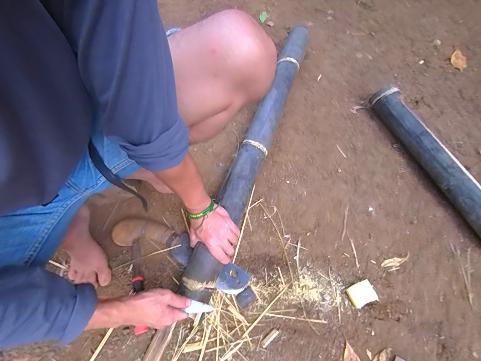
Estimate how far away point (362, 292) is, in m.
0.523
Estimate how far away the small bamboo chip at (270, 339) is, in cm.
50.6
